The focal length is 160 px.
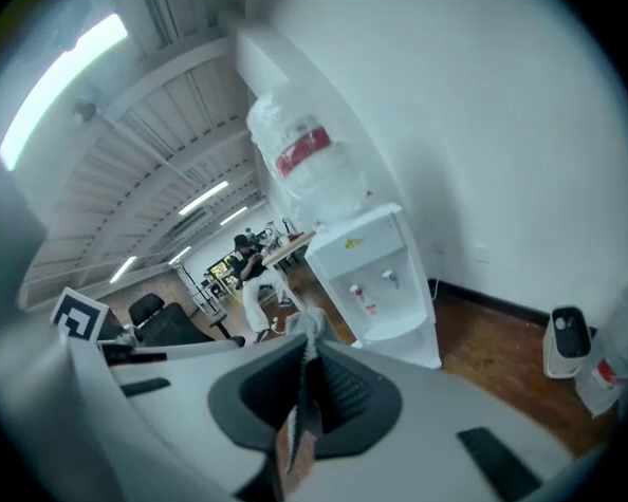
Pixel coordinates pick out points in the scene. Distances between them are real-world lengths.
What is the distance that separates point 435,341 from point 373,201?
2.129 feet

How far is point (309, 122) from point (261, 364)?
480 millimetres

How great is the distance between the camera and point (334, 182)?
1.353 feet

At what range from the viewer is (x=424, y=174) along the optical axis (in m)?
0.668

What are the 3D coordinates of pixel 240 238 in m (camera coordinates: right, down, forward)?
(-0.970, -0.171, 1.992)

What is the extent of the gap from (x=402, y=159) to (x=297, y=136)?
652 mm

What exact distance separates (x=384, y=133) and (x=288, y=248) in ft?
4.079

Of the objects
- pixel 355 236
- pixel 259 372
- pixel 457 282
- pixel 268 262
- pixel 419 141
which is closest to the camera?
pixel 259 372

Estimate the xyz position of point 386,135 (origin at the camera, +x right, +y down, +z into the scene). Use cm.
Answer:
(38.4, -61.4, 70.4)

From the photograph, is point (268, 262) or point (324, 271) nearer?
point (324, 271)

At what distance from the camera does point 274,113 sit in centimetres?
35.0

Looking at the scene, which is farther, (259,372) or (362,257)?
(362,257)

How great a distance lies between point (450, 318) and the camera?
29.89 inches

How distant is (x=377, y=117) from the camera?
0.667m

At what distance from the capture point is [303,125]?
1.147ft

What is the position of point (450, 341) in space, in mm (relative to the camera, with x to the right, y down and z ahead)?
(759, 497, 647)

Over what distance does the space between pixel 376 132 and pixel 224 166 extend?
371.4cm

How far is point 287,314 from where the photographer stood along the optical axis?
192.1 cm

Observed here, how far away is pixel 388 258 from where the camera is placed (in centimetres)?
41.1

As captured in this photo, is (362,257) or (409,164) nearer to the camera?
(362,257)

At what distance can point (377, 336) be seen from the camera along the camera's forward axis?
0.509 meters

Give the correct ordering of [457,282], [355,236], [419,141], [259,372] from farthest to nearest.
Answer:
[457,282] > [419,141] > [355,236] > [259,372]

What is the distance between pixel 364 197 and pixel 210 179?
420.1cm
